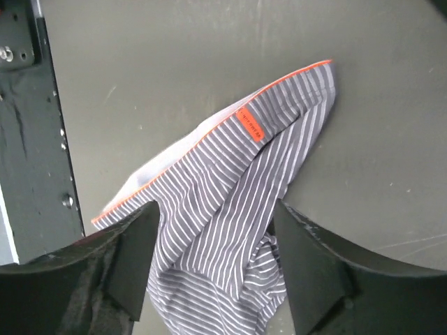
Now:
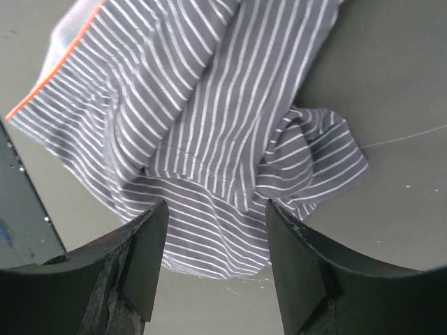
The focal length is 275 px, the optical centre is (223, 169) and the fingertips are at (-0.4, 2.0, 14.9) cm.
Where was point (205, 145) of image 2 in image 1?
[213, 252]
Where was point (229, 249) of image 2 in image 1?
[225, 326]
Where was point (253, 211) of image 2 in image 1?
[243, 298]
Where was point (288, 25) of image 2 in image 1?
[262, 191]
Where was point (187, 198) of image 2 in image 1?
[199, 285]
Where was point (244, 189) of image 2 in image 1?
[236, 283]
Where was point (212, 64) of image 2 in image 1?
[221, 208]
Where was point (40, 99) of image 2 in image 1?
[115, 212]
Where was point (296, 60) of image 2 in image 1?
[267, 209]
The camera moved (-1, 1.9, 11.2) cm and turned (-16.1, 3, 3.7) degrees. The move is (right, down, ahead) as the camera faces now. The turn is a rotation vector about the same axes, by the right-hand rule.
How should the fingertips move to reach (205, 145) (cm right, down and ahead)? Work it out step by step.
In image 1: (213, 252)
Lens distortion: small
Without the rotation = (213, 252) rotated by (16.1, -3, -3.7) degrees = (202, 173)
Parallax in y = 173 - 145 = 28 px
Pixels from centre = 173 - 169 = 4 px
Depth = (focal length * move down - pixels from centre * move ahead) / parallax = (275 * 1.9 - 4 * 11.2) / 28 = (522.5 - 44.8) / 28 = 477.7 / 28 = 17.1 cm
Right of the camera = (x - centre x) * depth / focal length = (205 - 223) * 17.1 / 275 = -1.1 cm
Down from the camera = (y - centre y) * depth / focal length = (145 - 169) * 17.1 / 275 = -1.5 cm
From the fingertips = (right, down, depth) - fingertips = (-1.1, -1.5, 17.1) - (-0.4, 2.0, 14.9) = (-0.7, -3.5, 2.2) cm
Between the fingers? no
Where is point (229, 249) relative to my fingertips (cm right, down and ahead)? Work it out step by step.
In image 1: (225, 326)
Lens distortion: small, but the shift is too small to rely on once the turn is undone
Estimated depth: about 20.7 cm
Right of the camera = (x - centre x) * depth / focal length = (229 - 223) * 20.7 / 275 = 0.5 cm
Down from the camera = (y - centre y) * depth / focal length = (249 - 169) * 20.7 / 275 = 6.0 cm
From the fingertips = (right, down, depth) - fingertips = (0.5, 6.0, 20.7) - (-0.4, 2.0, 14.9) = (0.9, 4.0, 5.8) cm
Between the fingers? no
